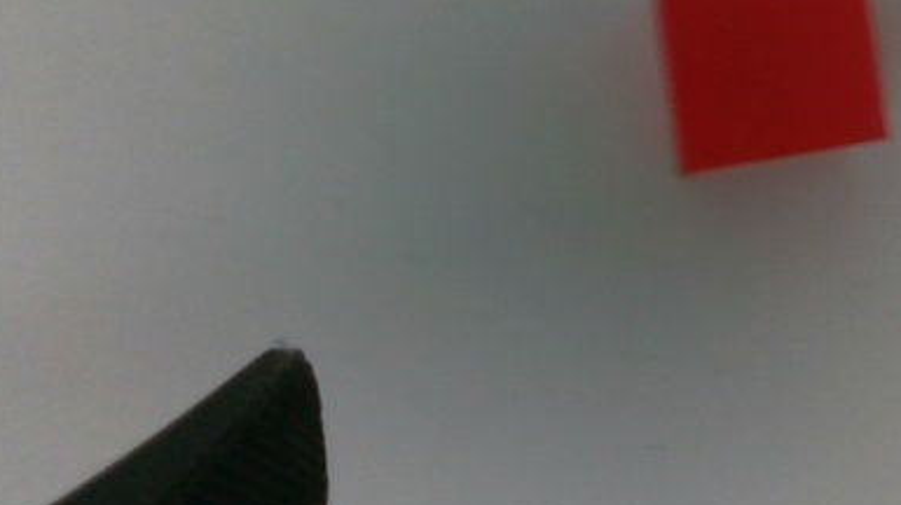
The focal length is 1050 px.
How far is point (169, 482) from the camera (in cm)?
8.7
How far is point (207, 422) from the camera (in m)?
0.097
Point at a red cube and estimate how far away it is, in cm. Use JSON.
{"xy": [771, 54], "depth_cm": 24.2}
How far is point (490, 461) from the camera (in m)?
0.298
